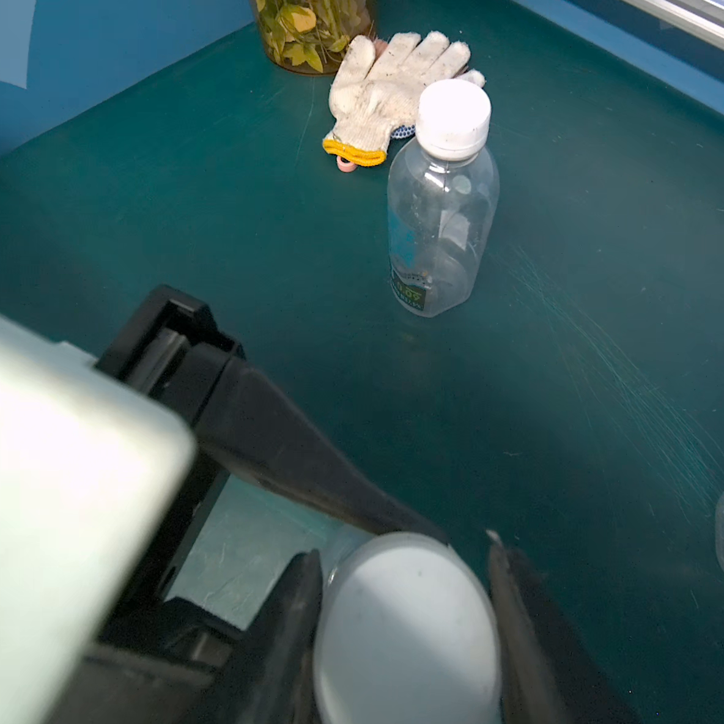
**Distance, please: fingertips to the white cap @ (404, 636). Tell me briefly.**
Distance from the fingertips to the white cap @ (404, 636): 1.2 centimetres.

